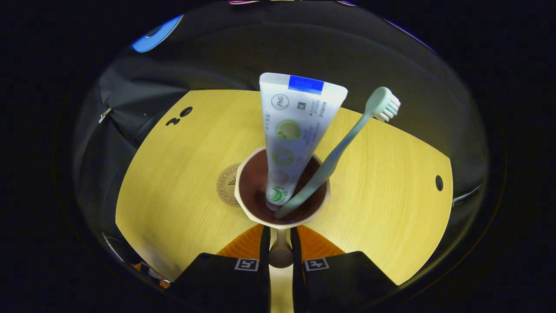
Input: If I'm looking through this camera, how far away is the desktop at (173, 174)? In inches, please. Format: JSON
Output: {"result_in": 10.8}
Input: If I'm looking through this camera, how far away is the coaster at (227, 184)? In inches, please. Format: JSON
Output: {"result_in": 9.9}
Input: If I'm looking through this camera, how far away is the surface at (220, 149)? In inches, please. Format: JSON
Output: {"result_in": 11.7}
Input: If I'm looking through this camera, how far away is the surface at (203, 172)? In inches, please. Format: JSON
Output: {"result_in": 10.7}
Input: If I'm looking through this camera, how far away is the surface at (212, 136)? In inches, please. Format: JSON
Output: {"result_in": 12.5}
